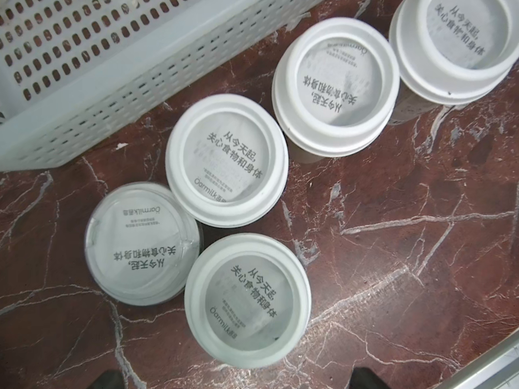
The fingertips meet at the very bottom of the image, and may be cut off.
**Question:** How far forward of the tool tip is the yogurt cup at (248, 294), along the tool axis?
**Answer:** Close to 61 millimetres.

